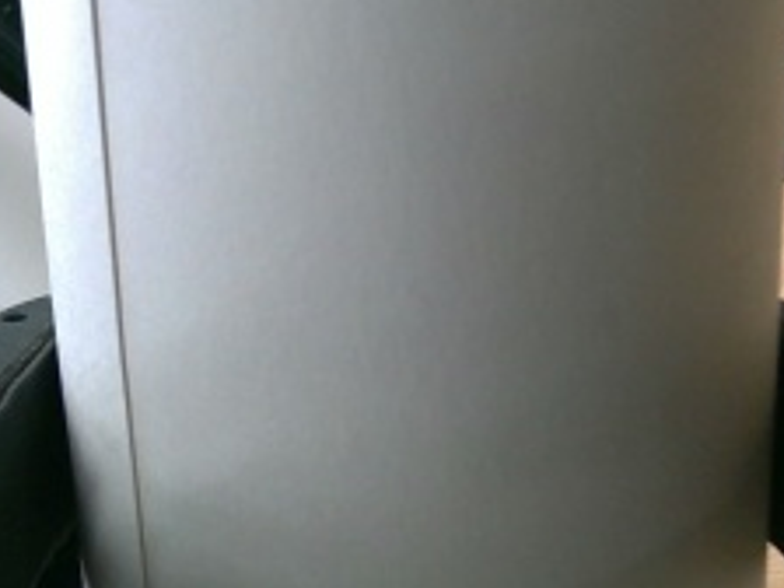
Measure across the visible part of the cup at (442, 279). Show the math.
True span ≈ 6.7 cm
Edge pixels: (54, 279), (775, 279)
Span in pixels = 775 - 54 = 721 px
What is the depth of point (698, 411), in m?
0.067
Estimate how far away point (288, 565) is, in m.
0.065
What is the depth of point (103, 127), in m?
0.064
